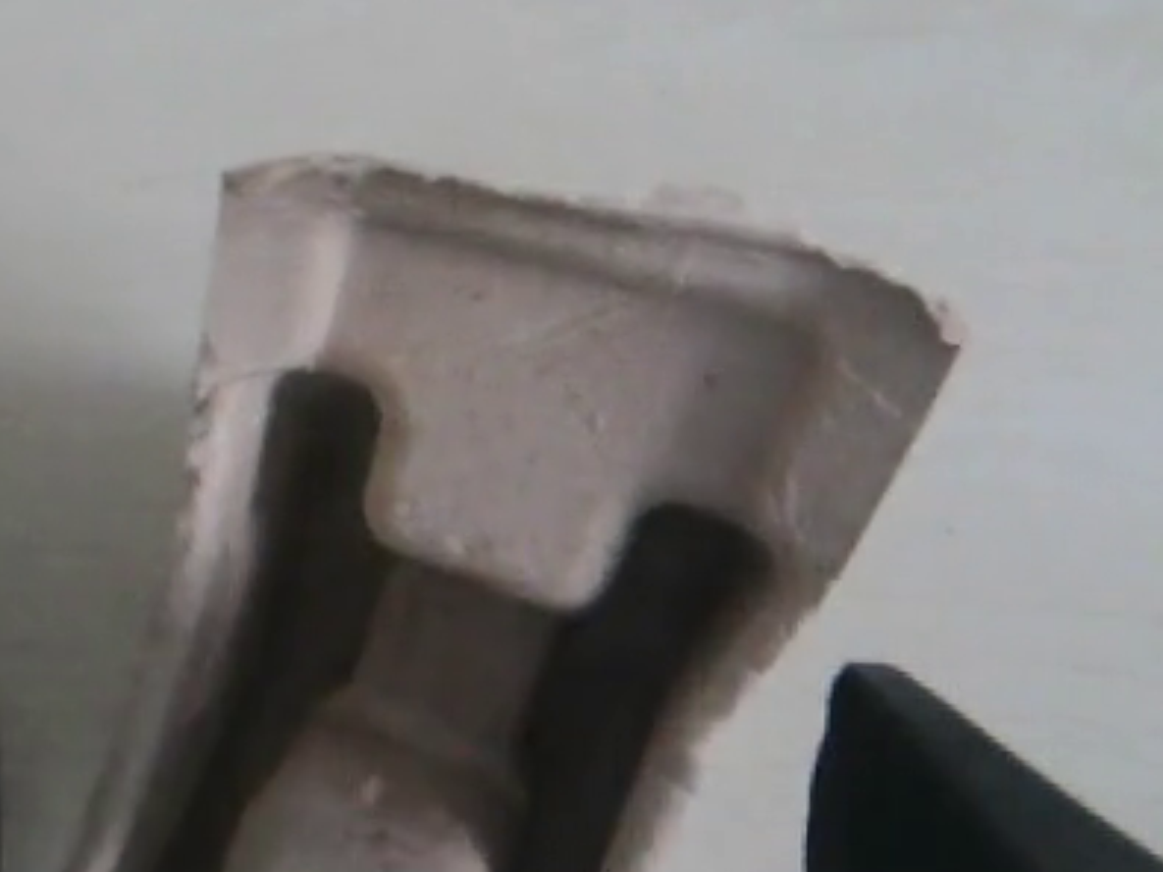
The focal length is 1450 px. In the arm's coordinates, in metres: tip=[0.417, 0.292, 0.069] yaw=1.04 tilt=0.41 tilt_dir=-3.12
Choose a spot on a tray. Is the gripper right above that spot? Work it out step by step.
Tray: at (504, 626)
Going straight down, the gripper lands at: (461, 700)
Offset right in the picture ≈ 0.004 m
Offset up in the picture ≈ 0.008 m
Picture right, in the arm's axes = (cos(yaw), sin(yaw)) = (cos(1.04), sin(1.04)) = (0.506, 0.862)
Picture up, in the arm's axes = (-sin(yaw), cos(yaw)) = (-0.862, 0.506)
Move = offset right × picture right + offset up × picture up = 0.004 × (0.506, 0.862) + 0.008 × (-0.862, 0.506) = (-0.005, 0.007) m
Goal = tip + move = (0.417, 0.292) + (-0.005, 0.007) = (0.412, 0.299) m
Distance to move = √((-0.005)² + 0.007²) = 0.009 m
Lined up (within 0.02 m)? 0.009 < 0.02, so yes
